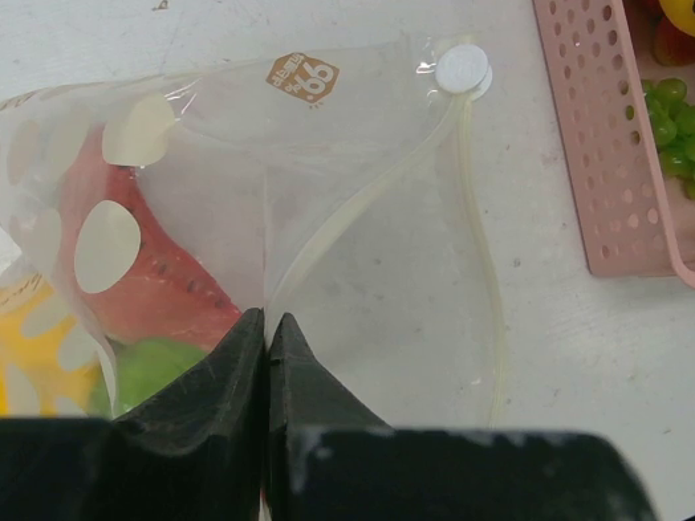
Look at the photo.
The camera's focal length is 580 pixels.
deeper of the zipper at pixel (492, 275) and the round white slider at pixel (463, 69)	zipper
camera depth of pixel (373, 252) (mm)	367
pixel (512, 157) depth (from camera) (mm)	396
distance from pixel (515, 118) to the round white slider at pixel (463, 69) (mm)	293
